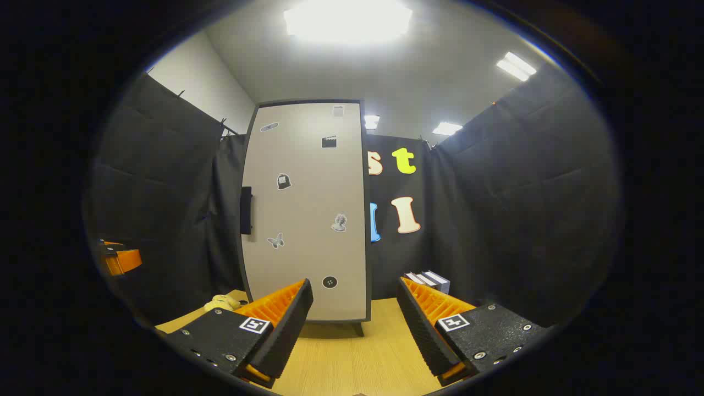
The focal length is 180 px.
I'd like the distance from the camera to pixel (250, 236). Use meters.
0.562 m

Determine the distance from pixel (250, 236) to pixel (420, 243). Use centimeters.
110.4 cm

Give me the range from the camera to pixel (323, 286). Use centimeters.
56.4 cm

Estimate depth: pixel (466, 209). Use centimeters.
98.4 cm

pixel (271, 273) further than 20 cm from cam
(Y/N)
Y

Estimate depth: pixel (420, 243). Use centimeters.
120.4 cm

